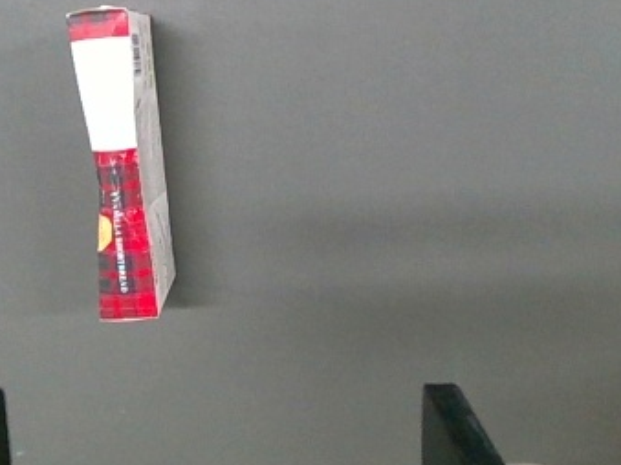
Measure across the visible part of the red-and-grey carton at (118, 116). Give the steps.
Actual span ~ 21.2 cm
Opposite edges: (106, 6), (142, 318)
Apparent span = sqrt((142 - 106)**2 + (318 - 6)**2) = 314 px
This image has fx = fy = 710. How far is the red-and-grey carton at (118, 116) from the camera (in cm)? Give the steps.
Depth = focal length * actual span / apparent span = 710 * 21.2 / 314 = 47.9 cm
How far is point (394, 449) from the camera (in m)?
0.594
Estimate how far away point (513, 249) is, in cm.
54.9
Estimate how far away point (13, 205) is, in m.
0.542
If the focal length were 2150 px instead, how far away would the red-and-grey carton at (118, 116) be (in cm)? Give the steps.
Depth = focal length * actual span / apparent span = 2150 * 21.2 / 314 = 145.2 cm
